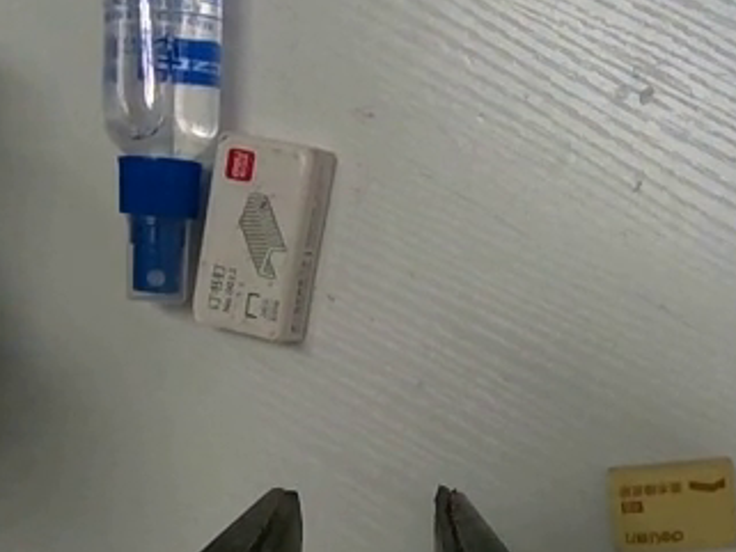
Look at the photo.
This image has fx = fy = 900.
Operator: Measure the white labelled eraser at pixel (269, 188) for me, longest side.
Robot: It's 2.1 inches long.
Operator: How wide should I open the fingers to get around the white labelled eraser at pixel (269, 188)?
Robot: 1.3 inches
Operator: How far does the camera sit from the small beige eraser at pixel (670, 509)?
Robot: I'd say 9.3 inches.
